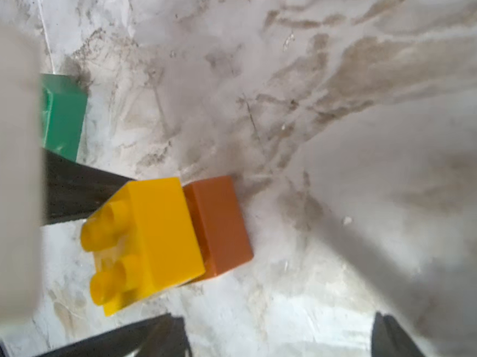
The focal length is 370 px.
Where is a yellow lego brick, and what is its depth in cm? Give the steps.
Position in the image: (139, 235)
Endpoints: (121, 188), (151, 294)
Span in pixels = √((151 − 121)² + (294 − 188)²) = 110 px
Real span ≈ 3.1 cm
Depth = focal length × real span ÷ span in pixels = 370 × 3.1 ÷ 110 = 10.4 cm
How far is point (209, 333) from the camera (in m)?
0.155
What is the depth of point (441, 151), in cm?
9.8
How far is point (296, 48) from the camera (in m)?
0.126
